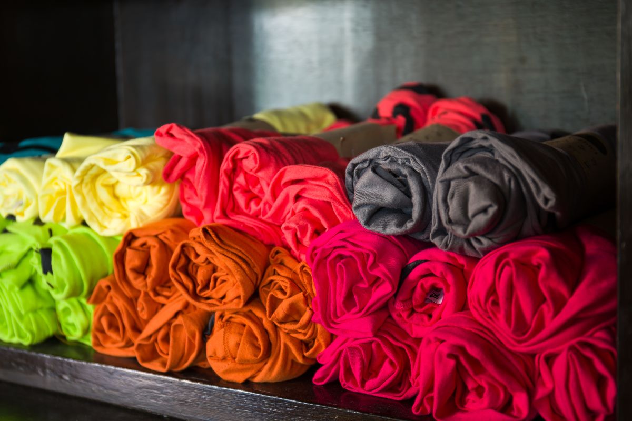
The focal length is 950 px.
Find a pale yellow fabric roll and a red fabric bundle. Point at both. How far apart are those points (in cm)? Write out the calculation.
Pale yellow fabric roll: at (124, 187), depth ≈ 98.7 cm
Red fabric bundle: at (546, 290), depth ≈ 76.9 cm
Offset in the image plane ≈ 39.4 cm
Depth offset = 98.7 - 76.9 = 21.8 cm
Straight-line distance = sqrt(offset in the image plane^2 + depth offset^2) = sqrt(39.4^2 + 21.8^2) = 45.0 cm
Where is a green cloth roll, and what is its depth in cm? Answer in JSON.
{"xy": [76, 262], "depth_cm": 97.3}
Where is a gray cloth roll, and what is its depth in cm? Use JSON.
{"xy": [519, 187], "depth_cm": 77.3}
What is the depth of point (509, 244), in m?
0.796
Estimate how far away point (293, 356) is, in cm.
90.4
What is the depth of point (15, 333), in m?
1.028
